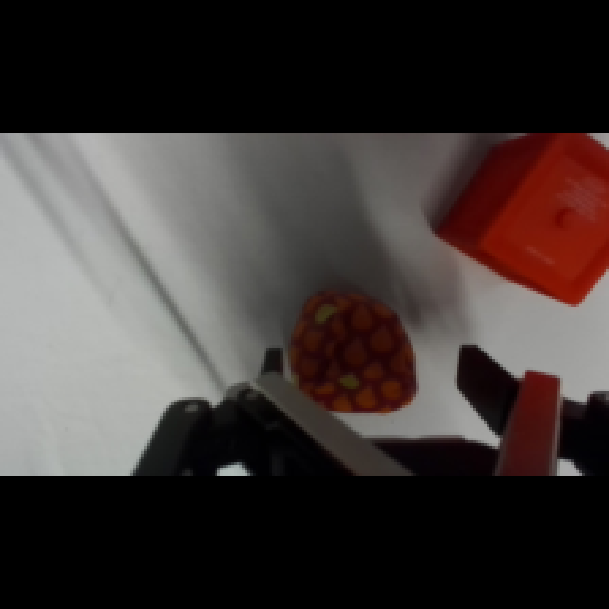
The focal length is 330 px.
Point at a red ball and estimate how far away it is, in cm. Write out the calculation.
Location: (352, 354)
Edge pixels: (352, 294), (352, 411)
Apparent span = 411 - 294 = 117 px
Actual span ≈ 6.1 cm
Depth = focal length * actual span / apparent span = 330 * 6.1 / 117 = 17.2 cm
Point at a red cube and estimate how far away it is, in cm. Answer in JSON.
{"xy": [536, 218], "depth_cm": 13.9}
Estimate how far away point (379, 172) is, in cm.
17.7
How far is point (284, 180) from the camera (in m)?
0.178
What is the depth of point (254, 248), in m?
0.189
